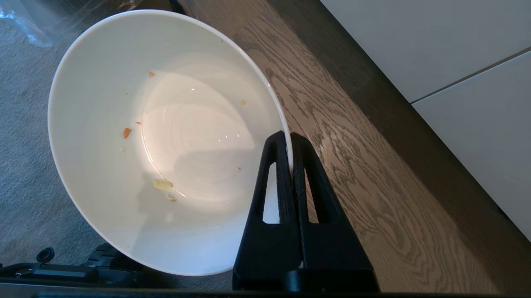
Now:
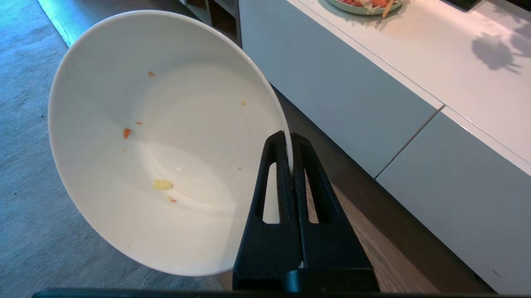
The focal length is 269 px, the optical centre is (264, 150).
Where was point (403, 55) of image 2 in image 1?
out of view
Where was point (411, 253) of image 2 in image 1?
[433, 184]
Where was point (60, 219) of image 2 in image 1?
[37, 145]
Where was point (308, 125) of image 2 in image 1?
[328, 21]
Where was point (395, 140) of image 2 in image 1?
[460, 61]
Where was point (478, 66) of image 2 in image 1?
out of view
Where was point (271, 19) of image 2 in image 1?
out of view
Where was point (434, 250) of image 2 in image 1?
[460, 181]
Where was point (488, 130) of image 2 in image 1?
out of view
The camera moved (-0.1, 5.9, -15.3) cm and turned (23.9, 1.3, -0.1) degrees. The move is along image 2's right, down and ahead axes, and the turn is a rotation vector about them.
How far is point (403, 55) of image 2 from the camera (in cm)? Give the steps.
Same point in image 1: out of view, so can't triangulate
Depth ~ 50.0 cm
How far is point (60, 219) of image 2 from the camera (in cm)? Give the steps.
Same point in image 1: (37, 145)
Lens distortion: small
Corrected for the turn = (37, 145) rotated by (-23.9, -1.3, 0.1) degrees = (6, 264)
Shift in x = 6 - 60 = -54 px
Pixels from centre = 6 - 264 = -258 px
Depth = (focal length * move right - pixels from centre * move ahead) / shift = (269 * (-0.1) - (-258) * (-15.3)) / (-54) = (-26.9 - 3947.4) / (-54) = -3974.3 / (-54) = 73.6 cm
